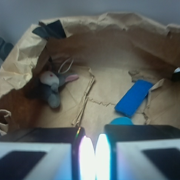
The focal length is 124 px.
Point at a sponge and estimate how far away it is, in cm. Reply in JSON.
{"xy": [133, 98], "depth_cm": 19.5}
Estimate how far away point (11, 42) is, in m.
0.28
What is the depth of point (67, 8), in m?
0.20
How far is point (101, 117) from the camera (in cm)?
20.5
